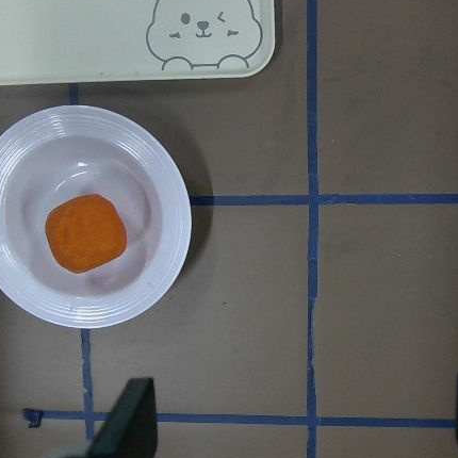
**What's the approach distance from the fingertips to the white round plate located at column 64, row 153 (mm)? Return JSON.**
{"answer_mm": 339}

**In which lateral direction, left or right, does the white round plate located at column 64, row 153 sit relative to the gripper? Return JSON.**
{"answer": "left"}

